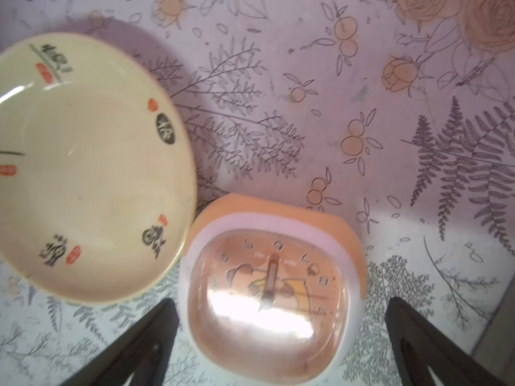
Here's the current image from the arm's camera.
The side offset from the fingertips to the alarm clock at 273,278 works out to 0.5 cm left.
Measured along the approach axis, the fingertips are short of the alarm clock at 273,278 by 2.1 cm.
